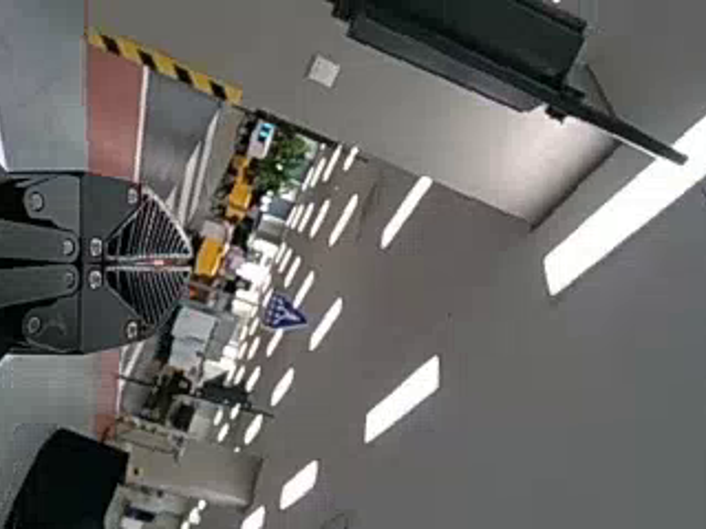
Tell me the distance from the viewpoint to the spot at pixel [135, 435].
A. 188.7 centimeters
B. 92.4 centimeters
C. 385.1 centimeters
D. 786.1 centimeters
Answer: D.
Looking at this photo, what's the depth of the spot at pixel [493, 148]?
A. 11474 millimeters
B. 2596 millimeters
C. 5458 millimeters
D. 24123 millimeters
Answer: B.
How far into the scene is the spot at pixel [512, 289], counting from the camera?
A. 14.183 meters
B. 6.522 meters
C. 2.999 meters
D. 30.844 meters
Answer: C.
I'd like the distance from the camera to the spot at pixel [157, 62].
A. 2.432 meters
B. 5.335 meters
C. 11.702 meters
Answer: A.
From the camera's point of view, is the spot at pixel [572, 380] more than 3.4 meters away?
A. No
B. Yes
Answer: A.
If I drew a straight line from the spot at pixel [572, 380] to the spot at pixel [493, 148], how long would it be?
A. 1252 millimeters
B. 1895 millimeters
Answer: A.
